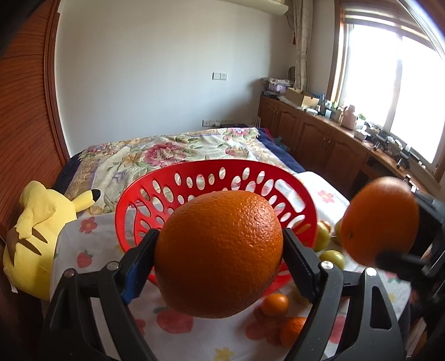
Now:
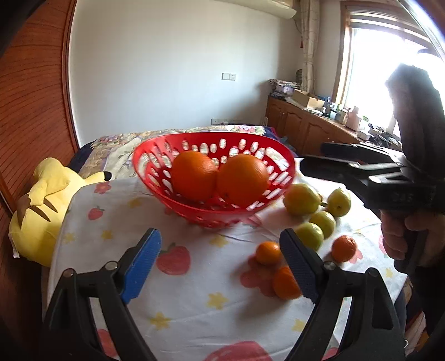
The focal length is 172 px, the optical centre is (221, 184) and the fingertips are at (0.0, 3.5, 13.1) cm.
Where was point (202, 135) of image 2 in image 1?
[198, 164]
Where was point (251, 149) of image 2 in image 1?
[257, 180]
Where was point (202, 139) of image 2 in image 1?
[198, 169]
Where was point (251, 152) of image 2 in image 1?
[257, 183]
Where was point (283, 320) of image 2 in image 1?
out of view
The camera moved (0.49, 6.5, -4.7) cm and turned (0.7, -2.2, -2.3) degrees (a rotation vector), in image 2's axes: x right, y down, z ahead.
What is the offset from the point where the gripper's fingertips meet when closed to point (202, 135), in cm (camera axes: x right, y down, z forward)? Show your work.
In image 1: (198, 164)
Lens distortion: too large to triangulate
Depth by eye ~ 34.3 cm
Right of the camera ~ -3.8 cm
Down from the camera ~ -10.1 cm
Offset = (right, down, depth) - fingertips = (-3.8, -10.1, 34.3) - (0.0, 3.5, 13.1) = (-3.8, -13.6, 21.2) cm
Would the fingertips close on that exact spot? no
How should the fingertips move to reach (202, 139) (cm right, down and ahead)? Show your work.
In image 1: (198, 169)
Lens distortion: small
With the camera's turn undone = (198, 169) rotated by (-0.7, 2.2, 2.3) degrees = (205, 170)
Parallax in y = 170 - 139 = 31 px
Pixels from centre = 170 - 184 = -14 px
Depth = (focal length * move down - pixels from centre * move ahead) / parallax = (172 * 6.5 - (-14) * (-4.7)) / 31 = (1118 - 65.8) / 31 = 1052.2 / 31 = 33.9 cm
Right of the camera ~ -3.8 cm
Down from the camera ~ -9.1 cm
Offset = (right, down, depth) - fingertips = (-3.8, -9.1, 33.9) - (0.0, 3.5, 13.1) = (-3.8, -12.6, 20.8) cm
Would the fingertips close on that exact spot? no
